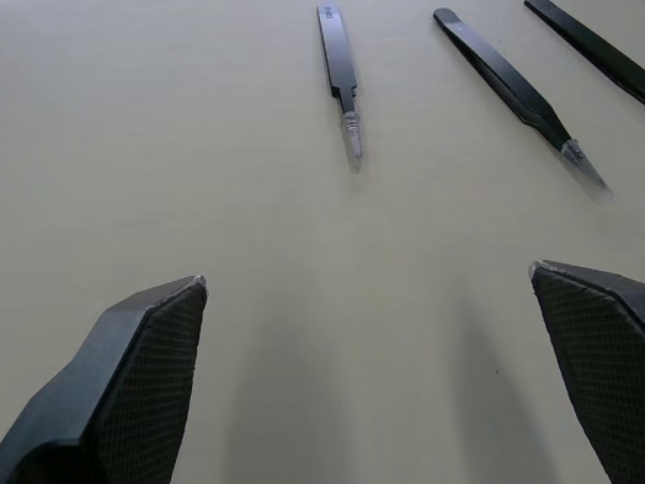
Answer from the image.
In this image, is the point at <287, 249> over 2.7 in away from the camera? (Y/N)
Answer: Y.
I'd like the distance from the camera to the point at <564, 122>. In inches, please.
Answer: 6.6
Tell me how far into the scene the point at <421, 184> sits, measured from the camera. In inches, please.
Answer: 5.8
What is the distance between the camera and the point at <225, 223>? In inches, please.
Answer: 5.4
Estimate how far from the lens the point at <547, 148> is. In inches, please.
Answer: 6.3
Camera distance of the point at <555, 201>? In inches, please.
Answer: 5.6
